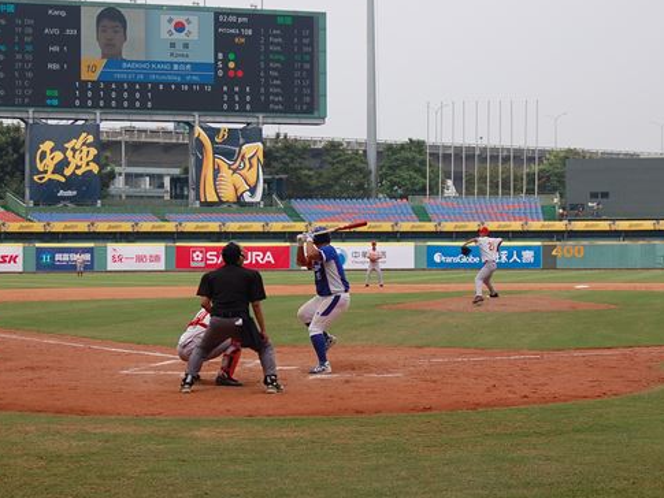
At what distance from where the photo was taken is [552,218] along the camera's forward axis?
76.6 meters

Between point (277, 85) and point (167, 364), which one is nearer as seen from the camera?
point (167, 364)

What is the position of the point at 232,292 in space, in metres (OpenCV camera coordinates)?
(-1.17, 0.51, 11.52)

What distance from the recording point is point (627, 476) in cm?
697

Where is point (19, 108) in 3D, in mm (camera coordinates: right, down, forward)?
(-18336, -8242, 57792)

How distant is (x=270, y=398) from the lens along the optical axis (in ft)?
36.7

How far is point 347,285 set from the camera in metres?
13.5

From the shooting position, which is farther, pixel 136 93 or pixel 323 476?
pixel 136 93

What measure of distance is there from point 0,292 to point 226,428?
91.5 feet

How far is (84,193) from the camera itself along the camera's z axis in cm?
6237

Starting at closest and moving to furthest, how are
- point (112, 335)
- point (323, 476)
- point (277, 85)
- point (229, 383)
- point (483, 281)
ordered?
point (323, 476) < point (229, 383) < point (112, 335) < point (483, 281) < point (277, 85)

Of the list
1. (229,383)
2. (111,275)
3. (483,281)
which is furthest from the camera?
(111,275)

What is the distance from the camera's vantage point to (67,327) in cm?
2116

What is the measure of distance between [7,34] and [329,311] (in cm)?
4841

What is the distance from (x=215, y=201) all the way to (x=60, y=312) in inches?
1561

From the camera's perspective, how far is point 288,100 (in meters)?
61.3

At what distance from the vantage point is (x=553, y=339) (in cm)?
1808

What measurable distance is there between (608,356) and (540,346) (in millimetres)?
1576

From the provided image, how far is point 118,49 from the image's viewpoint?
58.5 m

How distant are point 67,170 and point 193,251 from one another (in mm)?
10537

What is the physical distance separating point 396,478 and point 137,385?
613 centimetres

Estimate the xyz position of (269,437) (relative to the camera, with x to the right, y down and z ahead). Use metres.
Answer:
(-0.55, 1.66, 8.66)

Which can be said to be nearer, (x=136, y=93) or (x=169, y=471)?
(x=169, y=471)
